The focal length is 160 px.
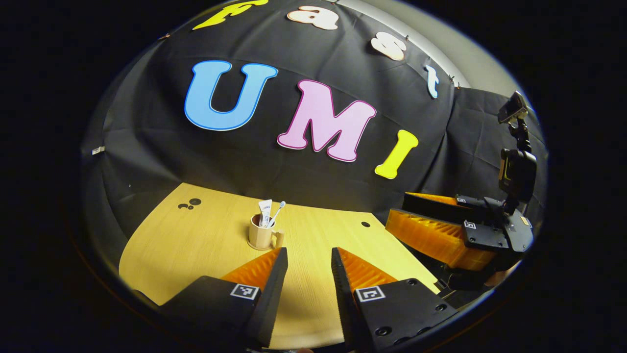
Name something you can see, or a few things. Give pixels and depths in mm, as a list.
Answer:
- pale wooden desktop (196,240): 353 mm
- white toothpaste tube (265,210): 439 mm
- side handle (280,239): 437 mm

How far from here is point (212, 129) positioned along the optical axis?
0.47 meters

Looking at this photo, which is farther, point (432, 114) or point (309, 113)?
point (432, 114)

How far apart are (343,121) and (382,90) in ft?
0.85

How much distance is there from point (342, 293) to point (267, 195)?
2.239 feet

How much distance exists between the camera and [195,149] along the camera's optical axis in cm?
50.3

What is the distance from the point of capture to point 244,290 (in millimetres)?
63

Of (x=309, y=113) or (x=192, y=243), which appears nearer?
(x=192, y=243)

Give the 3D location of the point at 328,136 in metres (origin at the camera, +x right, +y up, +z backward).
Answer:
(0.062, 0.200, -0.597)

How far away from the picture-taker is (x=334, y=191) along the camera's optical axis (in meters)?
0.77

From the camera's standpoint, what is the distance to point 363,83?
0.50 m

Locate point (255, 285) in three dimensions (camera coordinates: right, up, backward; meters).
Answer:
(-0.038, -0.079, -0.077)

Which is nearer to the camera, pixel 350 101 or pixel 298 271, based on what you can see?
pixel 298 271

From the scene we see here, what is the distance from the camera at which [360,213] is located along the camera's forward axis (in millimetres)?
904

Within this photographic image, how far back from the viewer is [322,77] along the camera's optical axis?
468mm

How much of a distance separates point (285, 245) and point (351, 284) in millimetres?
472

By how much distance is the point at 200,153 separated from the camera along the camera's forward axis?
0.52 metres

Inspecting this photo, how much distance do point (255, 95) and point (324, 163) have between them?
42.0 centimetres
